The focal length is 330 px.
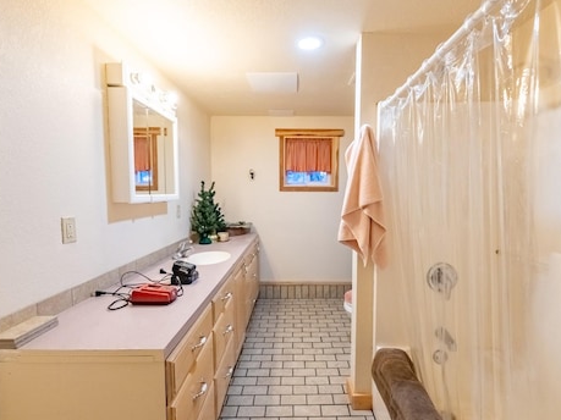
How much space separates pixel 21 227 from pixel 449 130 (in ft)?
5.34

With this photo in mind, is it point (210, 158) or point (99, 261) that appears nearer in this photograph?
point (99, 261)

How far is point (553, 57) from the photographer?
74cm

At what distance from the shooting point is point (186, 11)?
5.46ft

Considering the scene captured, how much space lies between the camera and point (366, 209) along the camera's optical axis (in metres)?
1.77

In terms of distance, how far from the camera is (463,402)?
118 centimetres

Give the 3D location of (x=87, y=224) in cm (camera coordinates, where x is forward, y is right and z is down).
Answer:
(161, -92, 7)

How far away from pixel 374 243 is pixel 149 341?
1221mm

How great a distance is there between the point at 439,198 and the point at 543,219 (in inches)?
17.5

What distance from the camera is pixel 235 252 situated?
2.84 meters

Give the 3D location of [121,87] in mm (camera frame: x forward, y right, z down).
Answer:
(1799, -850, -660)

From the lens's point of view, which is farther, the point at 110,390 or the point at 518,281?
the point at 110,390

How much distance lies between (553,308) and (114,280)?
1.95 metres

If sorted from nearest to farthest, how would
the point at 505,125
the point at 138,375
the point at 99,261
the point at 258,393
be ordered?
the point at 505,125 → the point at 138,375 → the point at 99,261 → the point at 258,393

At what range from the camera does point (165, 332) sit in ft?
3.88

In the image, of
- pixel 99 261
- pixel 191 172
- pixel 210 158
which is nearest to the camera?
pixel 99 261

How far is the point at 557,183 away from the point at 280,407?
191 cm

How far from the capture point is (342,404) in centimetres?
205

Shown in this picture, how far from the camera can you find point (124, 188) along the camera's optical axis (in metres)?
1.85

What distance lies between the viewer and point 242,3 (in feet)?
5.20

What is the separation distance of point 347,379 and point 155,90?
240cm

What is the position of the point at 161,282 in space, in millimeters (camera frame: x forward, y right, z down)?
(1822, -647, 400)
